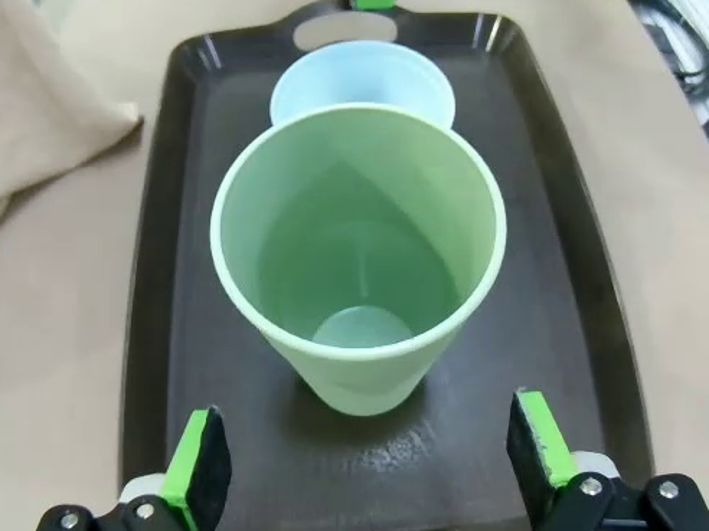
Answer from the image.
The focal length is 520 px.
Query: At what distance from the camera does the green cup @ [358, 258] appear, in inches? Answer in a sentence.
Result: The estimated depth of the green cup @ [358, 258] from the camera is 10.0 in.
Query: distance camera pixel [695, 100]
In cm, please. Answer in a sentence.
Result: Seen from the camera, pixel [695, 100] lies at a depth of 58.8 cm.
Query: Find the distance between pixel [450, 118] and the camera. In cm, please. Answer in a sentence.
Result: The estimated depth of pixel [450, 118] from the camera is 30.0 cm.
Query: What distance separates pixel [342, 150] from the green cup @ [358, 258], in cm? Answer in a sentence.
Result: A straight line from pixel [342, 150] to the green cup @ [358, 258] would be 7.9 cm long.
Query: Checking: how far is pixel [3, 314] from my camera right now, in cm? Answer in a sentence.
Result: The distance from the camera to pixel [3, 314] is 30.6 cm.
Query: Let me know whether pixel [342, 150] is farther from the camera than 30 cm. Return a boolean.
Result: False
